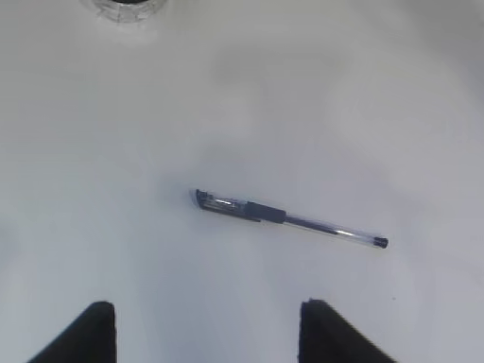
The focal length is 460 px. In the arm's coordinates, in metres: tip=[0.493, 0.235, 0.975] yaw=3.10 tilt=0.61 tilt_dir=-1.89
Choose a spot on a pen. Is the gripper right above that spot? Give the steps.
Pen: at (232, 207)
Going straight down, the gripper lands at: (148, 321)
Gap right in the picture ≈ 0.057 m
Gap up in the picture ≈ 0.080 m
Picture right, in the arm's axes = (cos(yaw), sin(yaw)) = (cos(3.10), sin(3.10)) = (-0.999, 0.042)
Picture up, in the arm's axes = (-sin(yaw), cos(yaw)) = (-0.042, -0.999)
Move = gap right * picture right + gap up * picture up = 0.057 * (-0.999, 0.042) + 0.080 * (-0.042, -0.999) = (-0.060, -0.078) m
Goal = tip + move = (0.493, 0.235) + (-0.060, -0.078) = (0.433, 0.157) m
Distance to move = sqrt((-0.060)^2 + (-0.078)^2) = 0.098 m
Lined up (within 0.02 m)? 0.098 >= 0.02, so no
